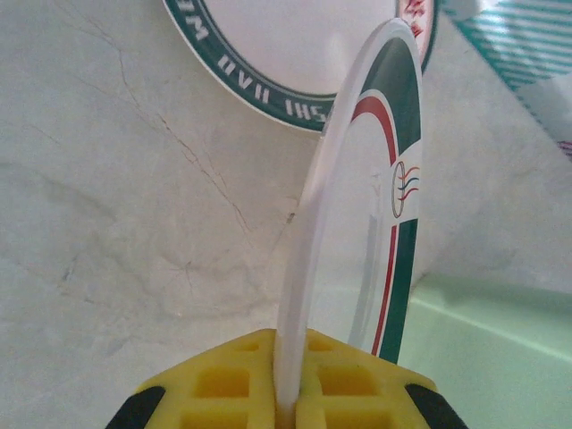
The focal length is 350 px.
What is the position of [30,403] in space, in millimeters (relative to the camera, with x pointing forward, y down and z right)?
(150, 81, -108)

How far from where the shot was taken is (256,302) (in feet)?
0.643

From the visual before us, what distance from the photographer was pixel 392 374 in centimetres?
6.6

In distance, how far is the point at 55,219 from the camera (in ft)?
0.494

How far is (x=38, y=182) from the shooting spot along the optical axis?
0.147 meters

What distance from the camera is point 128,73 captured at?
0.161 meters

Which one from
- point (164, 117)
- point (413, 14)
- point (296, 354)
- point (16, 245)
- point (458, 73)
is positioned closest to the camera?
point (296, 354)

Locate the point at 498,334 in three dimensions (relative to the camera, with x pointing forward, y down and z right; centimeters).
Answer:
(17.7, 6.1, 11.0)

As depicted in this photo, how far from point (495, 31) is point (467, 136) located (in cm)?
8.6

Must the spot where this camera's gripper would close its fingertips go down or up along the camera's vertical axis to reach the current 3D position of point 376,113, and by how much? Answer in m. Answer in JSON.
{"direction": "up", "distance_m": 0.076}

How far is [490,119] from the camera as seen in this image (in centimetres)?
28.5

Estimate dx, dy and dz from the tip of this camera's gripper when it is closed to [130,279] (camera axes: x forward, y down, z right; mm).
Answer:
(73, -5, -72)

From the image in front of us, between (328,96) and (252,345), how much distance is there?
0.538 feet

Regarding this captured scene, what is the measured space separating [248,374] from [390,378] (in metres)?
0.027

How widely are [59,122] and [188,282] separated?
93 mm

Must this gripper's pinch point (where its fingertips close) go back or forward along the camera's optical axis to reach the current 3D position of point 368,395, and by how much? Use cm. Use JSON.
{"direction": "back", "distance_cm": 2.7}

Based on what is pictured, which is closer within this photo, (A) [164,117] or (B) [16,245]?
(B) [16,245]

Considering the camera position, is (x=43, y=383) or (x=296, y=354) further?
(x=43, y=383)

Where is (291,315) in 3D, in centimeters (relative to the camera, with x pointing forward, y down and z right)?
(6.5, 1.8, 0.2)

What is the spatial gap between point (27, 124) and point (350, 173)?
0.447ft

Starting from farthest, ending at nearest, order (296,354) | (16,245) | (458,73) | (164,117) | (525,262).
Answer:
(525,262) → (458,73) → (164,117) → (16,245) → (296,354)

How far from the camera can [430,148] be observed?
254mm

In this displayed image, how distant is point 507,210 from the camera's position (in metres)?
0.302

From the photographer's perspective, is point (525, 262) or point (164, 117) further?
point (525, 262)

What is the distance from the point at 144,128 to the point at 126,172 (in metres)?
0.023

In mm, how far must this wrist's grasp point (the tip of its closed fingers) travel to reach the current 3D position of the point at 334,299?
67

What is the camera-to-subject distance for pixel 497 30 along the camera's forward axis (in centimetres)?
27.3
